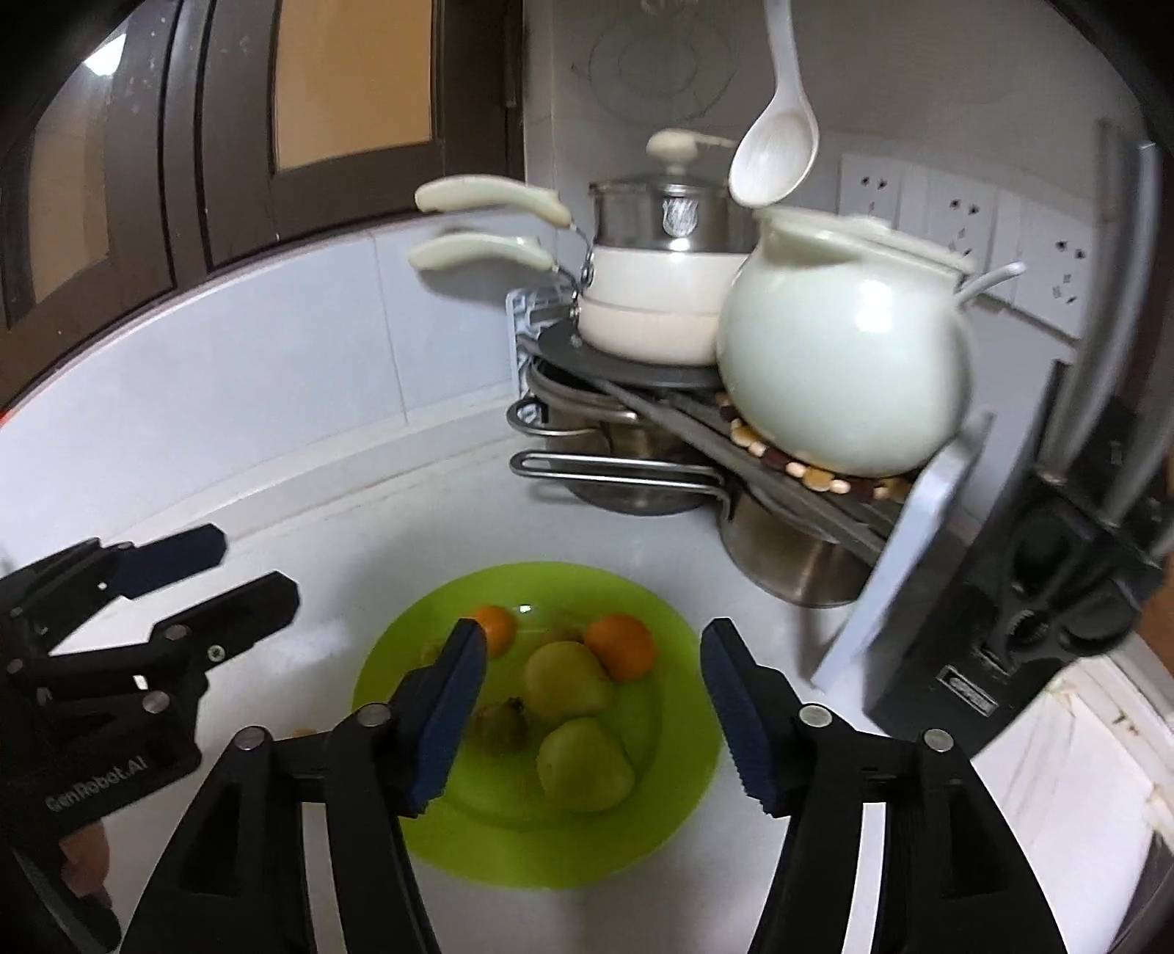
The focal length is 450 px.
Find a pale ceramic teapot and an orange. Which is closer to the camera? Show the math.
Pale ceramic teapot: at (841, 332), depth ≈ 16.5 cm
Orange: at (621, 641), depth ≈ 24.7 cm
Comparison: 16.5 < 24.7
Closer: pale ceramic teapot
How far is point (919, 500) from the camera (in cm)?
15.0
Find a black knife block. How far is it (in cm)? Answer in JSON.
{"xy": [947, 684], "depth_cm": 18.0}
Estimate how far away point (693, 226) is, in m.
0.27
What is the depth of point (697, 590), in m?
0.33
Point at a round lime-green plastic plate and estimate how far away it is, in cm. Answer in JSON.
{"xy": [491, 829], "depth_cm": 18.5}
